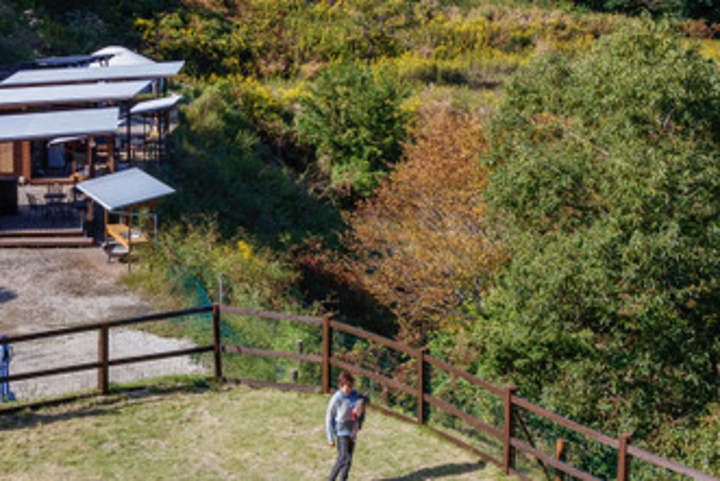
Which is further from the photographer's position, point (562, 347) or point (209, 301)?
point (209, 301)

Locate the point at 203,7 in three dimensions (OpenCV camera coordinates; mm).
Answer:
(-7957, -11813, 51461)

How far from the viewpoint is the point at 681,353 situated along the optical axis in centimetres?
1710

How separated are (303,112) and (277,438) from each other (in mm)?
26980

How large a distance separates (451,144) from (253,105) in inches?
480

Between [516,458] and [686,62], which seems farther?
[686,62]

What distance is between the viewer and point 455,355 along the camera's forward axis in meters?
21.8

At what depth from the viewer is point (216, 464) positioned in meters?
12.4

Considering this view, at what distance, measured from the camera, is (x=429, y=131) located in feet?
106

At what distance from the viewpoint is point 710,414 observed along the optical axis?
1654cm

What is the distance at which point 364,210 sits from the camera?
31601mm

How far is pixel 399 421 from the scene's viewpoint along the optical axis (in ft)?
45.1

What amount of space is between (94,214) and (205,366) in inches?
385

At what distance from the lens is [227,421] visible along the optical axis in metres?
13.7

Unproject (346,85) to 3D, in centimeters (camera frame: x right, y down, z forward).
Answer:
(-48, -553, 3643)

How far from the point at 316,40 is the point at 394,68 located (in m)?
5.25

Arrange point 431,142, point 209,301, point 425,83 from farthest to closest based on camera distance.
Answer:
point 425,83 → point 431,142 → point 209,301

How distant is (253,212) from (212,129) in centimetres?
571

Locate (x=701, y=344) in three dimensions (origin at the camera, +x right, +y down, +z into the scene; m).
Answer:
(5.69, 1.74, 17.17)

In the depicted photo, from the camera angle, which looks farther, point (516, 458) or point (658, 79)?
point (658, 79)

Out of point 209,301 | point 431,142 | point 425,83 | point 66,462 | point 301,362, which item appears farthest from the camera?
point 425,83

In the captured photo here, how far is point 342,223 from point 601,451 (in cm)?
1971

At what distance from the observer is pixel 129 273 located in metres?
21.7
